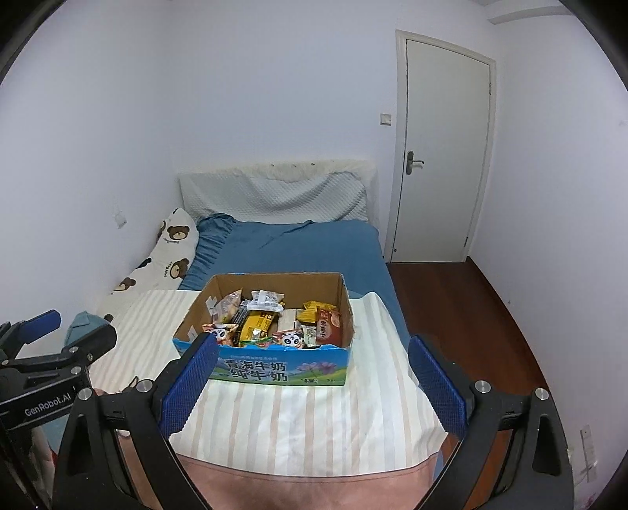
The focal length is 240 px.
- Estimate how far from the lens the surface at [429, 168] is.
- Approx. 1.56 metres
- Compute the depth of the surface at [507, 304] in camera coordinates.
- Approx. 1.40 metres
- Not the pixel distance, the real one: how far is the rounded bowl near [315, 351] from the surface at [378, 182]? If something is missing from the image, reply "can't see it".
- can't see it
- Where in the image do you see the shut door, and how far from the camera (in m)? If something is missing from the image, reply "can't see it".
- [439, 157], 1.50 metres
